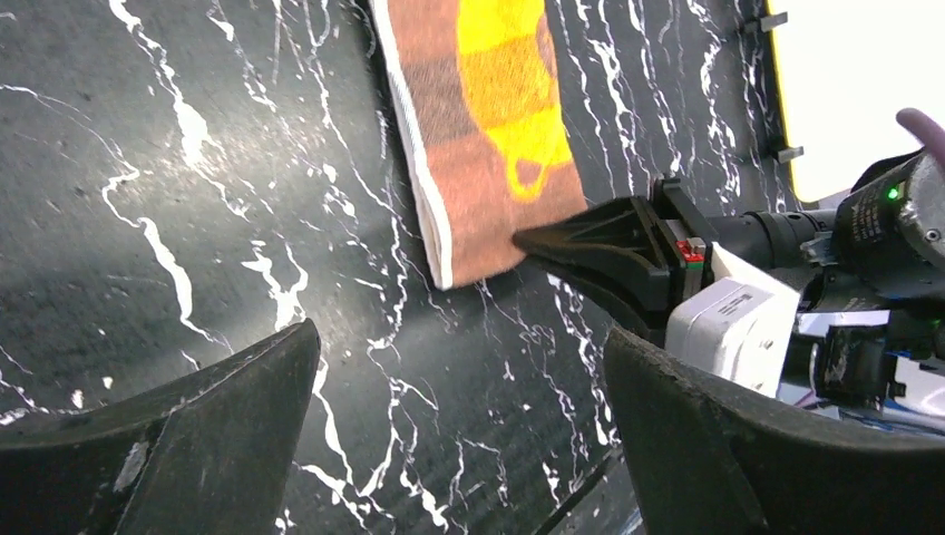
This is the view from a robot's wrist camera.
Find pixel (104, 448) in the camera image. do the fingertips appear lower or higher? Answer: higher
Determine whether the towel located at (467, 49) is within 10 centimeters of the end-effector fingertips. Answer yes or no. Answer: no
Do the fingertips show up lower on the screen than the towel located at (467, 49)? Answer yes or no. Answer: yes
